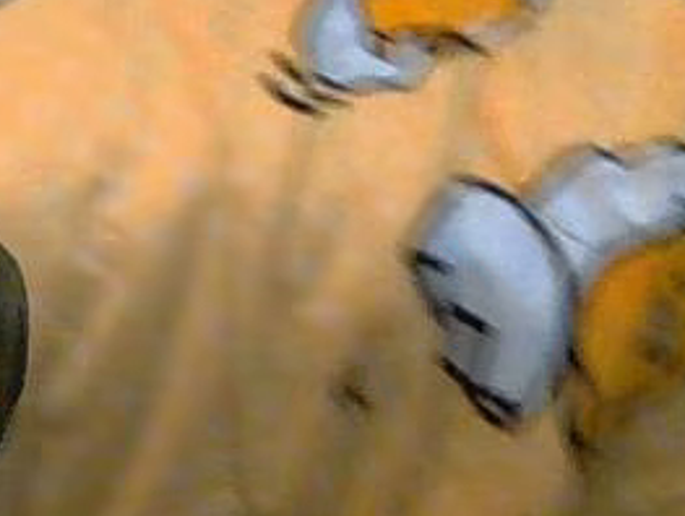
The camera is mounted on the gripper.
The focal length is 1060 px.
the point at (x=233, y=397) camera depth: 458 mm
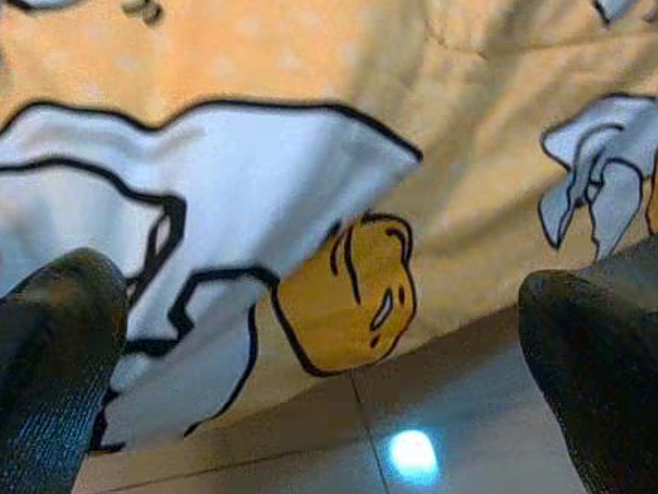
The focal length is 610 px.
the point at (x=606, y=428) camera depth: 85 mm
